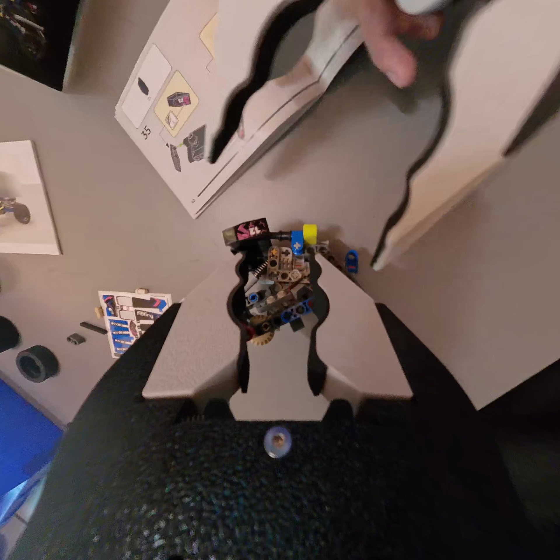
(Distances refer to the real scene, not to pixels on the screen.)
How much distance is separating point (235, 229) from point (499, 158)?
0.380 feet

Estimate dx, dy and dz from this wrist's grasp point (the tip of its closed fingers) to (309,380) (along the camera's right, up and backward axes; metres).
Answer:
(0.010, -0.049, 0.072)

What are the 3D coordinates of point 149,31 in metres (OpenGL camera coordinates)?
(-0.096, 0.183, -0.173)

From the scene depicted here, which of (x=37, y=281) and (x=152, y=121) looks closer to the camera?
(x=152, y=121)

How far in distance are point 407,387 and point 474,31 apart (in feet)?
0.326

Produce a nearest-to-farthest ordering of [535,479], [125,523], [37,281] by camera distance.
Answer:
[125,523]
[535,479]
[37,281]

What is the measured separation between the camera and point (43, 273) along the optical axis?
25.2 centimetres

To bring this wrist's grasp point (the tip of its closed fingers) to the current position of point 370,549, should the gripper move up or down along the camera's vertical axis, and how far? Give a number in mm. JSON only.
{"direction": "down", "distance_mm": 57}

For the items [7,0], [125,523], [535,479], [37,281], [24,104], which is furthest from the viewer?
[37,281]

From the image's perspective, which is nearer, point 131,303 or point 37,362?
point 131,303

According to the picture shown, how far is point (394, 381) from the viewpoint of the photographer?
6.6cm

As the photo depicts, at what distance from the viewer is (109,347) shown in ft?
0.858

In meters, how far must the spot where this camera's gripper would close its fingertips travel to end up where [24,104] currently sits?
0.269

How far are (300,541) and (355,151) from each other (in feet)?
0.636

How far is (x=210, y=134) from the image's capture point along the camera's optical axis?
114 mm

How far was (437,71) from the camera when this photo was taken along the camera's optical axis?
0.487 feet

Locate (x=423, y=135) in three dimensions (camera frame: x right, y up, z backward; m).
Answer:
(0.097, 0.098, -0.158)

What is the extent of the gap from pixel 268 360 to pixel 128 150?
0.733 feet

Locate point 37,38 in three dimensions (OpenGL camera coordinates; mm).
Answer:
(-170, 170, -165)

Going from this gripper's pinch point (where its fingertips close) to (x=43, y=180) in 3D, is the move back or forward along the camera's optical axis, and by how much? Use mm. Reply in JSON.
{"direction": "forward", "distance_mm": 70}

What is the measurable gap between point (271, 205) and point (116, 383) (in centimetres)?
15.8

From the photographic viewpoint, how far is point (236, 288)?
0.336ft

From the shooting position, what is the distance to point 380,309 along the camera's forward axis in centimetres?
9.2

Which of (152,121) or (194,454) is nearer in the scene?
(194,454)

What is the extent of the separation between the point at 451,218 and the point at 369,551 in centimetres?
19.0

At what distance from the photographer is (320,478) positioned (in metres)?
0.045

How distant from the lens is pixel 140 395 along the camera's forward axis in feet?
0.205
